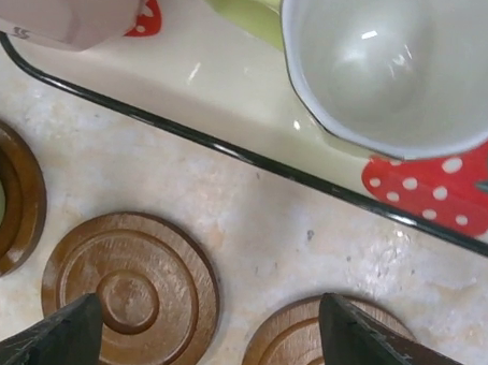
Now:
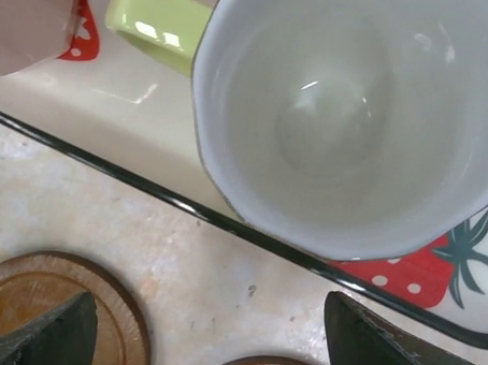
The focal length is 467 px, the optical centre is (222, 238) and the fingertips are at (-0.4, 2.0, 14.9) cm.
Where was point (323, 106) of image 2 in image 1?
[370, 57]
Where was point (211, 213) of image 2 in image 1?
[273, 163]
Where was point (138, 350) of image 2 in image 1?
[209, 295]
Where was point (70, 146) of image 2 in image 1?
[141, 111]
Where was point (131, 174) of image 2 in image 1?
[199, 133]
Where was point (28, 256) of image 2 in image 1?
[104, 216]
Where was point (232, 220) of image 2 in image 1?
[294, 169]
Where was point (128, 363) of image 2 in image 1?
[200, 308]
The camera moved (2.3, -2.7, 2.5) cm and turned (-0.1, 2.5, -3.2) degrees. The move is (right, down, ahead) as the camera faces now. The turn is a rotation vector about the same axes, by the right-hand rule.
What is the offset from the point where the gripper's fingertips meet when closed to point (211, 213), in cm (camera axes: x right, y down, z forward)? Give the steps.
Match in image 1: (273, 163)
Lens distortion: small
With the camera's turn undone = (273, 163) rotated by (0.1, -2.5, 3.2) degrees = (257, 165)
Disparity in y = 165 − 213 = -48 px
Pixels from centre = 165 − 238 = -73 px
Depth = (focal length × move down − pixels from centre × move ahead) / disparity = (467 × (-2.7) − (-73) × 2.5) / (-48) = (-1260.9 − (-182.5)) / (-48) = -1078.4 / (-48) = 22.5 cm
Right of the camera = (x − centre x) × depth / focal length = (211 − 222) × 22.5 / 467 = -0.5 cm
Down from the camera = (y − centre y) × depth / focal length = (213 − 238) × 22.5 / 467 = -1.2 cm
Offset = (right, down, depth) − fingertips = (-0.5, -1.2, 22.5) − (-0.4, 2.0, 14.9) = (-0.1, -3.2, 7.6) cm
Is that point where the fingertips would close? no
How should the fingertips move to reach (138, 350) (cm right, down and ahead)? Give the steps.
Match in image 1: (209, 295)
Lens distortion: small
With the camera's turn undone = (209, 295) rotated by (0.1, -2.5, 3.2) degrees = (185, 293)
Disparity in y = 293 − 350 = -57 px
Pixels from centre = 293 − 238 = 55 px
Depth = (focal length × move down − pixels from centre × move ahead) / disparity = (467 × (-2.7) − 55 × 2.5) / (-57) = (-1260.9 − 137.5) / (-57) = -1398.4 / (-57) = 24.5 cm
Right of the camera = (x − centre x) × depth / focal length = (138 − 222) × 24.5 / 467 = -4.4 cm
Down from the camera = (y − centre y) × depth / focal length = (350 − 238) × 24.5 / 467 = 5.9 cm
Offset = (right, down, depth) − fingertips = (-4.4, 5.9, 24.5) − (-0.4, 2.0, 14.9) = (-4.0, 3.9, 9.6) cm
Is that point where the fingertips would close? no
